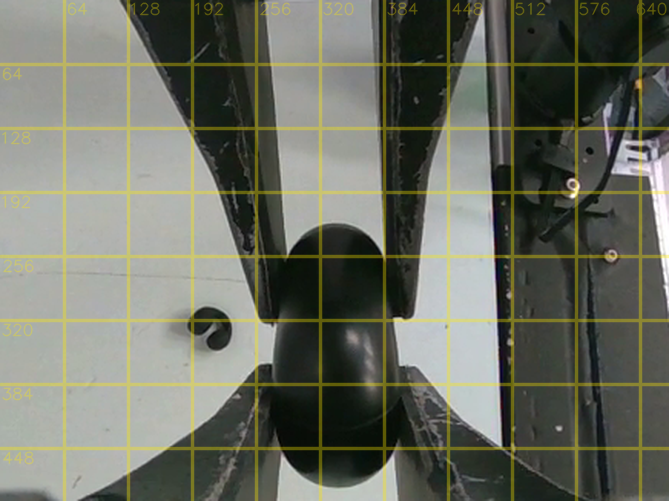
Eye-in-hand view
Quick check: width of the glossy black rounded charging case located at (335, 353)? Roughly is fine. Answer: 23 mm
